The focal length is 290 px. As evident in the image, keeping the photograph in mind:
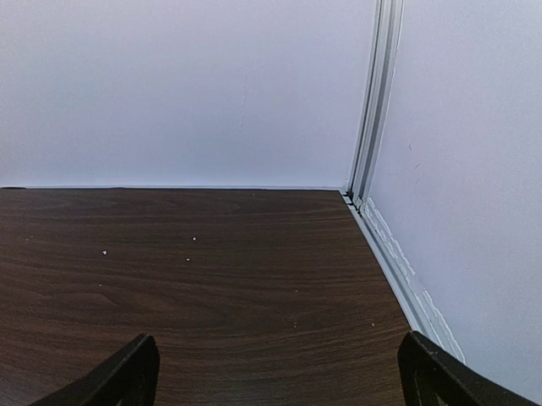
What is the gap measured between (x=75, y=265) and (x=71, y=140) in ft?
0.817

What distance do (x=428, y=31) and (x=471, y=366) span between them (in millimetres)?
386

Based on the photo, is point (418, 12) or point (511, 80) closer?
point (511, 80)

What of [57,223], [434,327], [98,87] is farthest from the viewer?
[98,87]

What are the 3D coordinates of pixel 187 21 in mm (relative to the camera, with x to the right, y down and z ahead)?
(-126, -258, 344)

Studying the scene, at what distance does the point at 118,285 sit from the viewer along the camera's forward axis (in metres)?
0.260

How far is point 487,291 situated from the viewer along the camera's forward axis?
0.681ft

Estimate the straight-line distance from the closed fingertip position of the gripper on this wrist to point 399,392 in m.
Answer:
0.169

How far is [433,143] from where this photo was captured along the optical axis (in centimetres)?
30.4

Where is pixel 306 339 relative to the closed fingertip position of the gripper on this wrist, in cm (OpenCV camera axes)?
(2.6, 6.7, 13.9)

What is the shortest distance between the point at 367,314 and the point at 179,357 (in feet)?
0.588

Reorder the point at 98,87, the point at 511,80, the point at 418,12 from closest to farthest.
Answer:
the point at 511,80 < the point at 418,12 < the point at 98,87

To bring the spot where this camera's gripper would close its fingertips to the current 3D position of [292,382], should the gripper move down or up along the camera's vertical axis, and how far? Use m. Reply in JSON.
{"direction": "down", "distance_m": 0.087}

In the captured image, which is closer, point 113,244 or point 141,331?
point 141,331

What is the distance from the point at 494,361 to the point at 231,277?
277mm

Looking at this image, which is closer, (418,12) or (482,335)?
(482,335)

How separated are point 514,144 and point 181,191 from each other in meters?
0.436

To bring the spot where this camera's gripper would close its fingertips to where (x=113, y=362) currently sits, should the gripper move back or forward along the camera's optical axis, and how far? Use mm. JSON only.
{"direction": "back", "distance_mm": 25}

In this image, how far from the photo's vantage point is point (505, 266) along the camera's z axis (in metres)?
0.190

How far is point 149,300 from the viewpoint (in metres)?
0.251

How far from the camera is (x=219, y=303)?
259 millimetres

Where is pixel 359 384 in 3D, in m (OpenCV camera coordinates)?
(0.068, 0.148, 0.192)

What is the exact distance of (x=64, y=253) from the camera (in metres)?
0.286

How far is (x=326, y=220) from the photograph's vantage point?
0.399m

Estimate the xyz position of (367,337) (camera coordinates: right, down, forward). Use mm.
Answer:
(85, 125, 235)

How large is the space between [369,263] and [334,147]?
0.214 m

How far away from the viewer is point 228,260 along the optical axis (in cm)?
31.3
